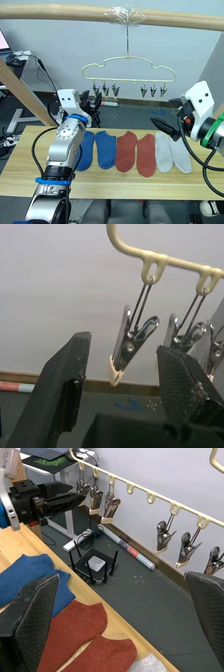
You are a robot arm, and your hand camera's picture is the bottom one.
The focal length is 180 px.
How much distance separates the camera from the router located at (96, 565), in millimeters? 1186 millimeters
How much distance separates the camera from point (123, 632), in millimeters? 364 millimeters
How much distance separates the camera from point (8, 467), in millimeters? 225 millimeters
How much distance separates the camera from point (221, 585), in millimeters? 76 millimeters
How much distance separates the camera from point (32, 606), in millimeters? 68 millimeters
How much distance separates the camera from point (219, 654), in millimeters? 76 millimeters
